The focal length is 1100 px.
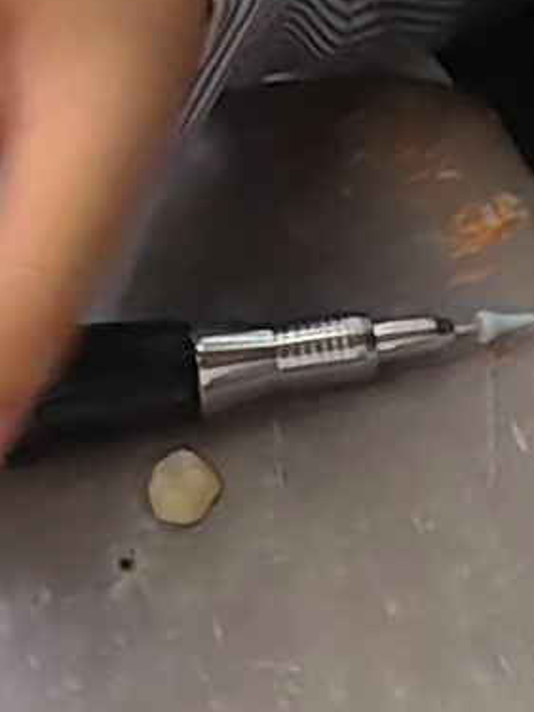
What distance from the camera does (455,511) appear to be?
20.7 centimetres

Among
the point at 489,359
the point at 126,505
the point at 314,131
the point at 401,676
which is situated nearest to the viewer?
the point at 401,676

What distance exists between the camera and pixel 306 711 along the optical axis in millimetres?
183

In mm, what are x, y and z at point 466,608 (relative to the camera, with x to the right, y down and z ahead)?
(35, 44, 195)

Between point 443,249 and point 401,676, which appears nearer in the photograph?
point 401,676

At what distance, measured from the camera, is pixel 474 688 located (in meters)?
0.185

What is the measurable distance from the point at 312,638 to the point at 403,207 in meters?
0.111

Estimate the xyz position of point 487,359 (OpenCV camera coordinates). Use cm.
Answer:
(4.5, 0.1, 23.1)

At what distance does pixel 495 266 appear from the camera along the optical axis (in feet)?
0.806

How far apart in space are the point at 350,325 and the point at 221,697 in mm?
76

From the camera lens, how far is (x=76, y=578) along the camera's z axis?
20.1 cm

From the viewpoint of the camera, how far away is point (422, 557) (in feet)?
0.660

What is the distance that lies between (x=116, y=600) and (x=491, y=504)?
2.81 inches

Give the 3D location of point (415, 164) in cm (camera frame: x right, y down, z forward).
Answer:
(3.6, -4.7, 27.1)

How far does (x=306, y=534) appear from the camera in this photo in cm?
20.4

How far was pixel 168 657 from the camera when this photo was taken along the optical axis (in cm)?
19.0

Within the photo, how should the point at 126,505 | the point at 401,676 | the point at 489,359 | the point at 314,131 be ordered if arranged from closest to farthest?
the point at 401,676, the point at 126,505, the point at 489,359, the point at 314,131

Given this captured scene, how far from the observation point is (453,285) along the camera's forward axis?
0.244m

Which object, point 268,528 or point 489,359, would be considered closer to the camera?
point 268,528

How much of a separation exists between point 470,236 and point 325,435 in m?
0.065

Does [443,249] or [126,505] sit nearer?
[126,505]

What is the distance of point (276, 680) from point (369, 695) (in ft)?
0.051

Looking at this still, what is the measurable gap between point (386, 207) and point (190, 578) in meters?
0.106
